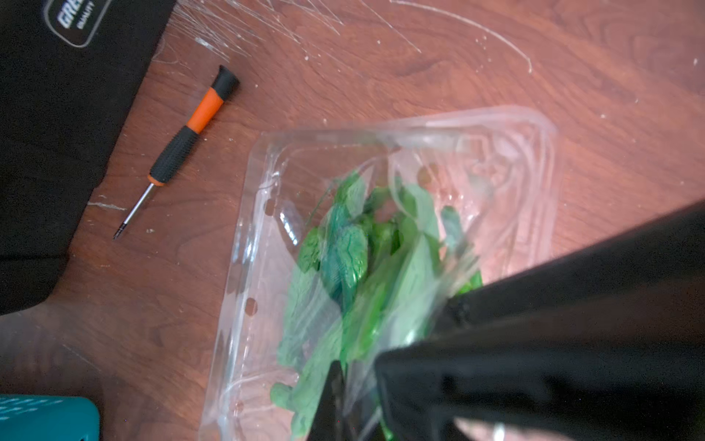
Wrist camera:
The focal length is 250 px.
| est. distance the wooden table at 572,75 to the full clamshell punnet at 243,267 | 27 centimetres. |
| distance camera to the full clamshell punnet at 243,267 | 19 centimetres. |
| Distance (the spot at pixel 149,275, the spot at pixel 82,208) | 7 centimetres. |
